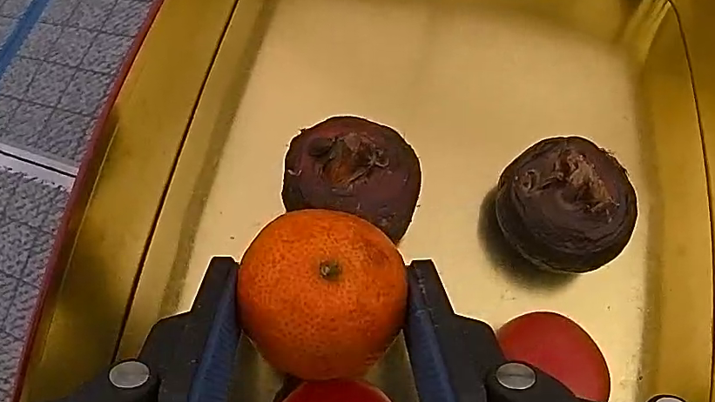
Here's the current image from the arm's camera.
The true width of the tangerine at pixel (323, 284) is 3.5 centimeters.
Between the dark brown fruit at pixel (565, 198) and the tangerine at pixel (323, 284), the nearer to the camera turns out to be the tangerine.
In the real scene, the dark brown fruit at pixel (565, 198) and the tangerine at pixel (323, 284) are separated by 6.7 centimeters, point to point.
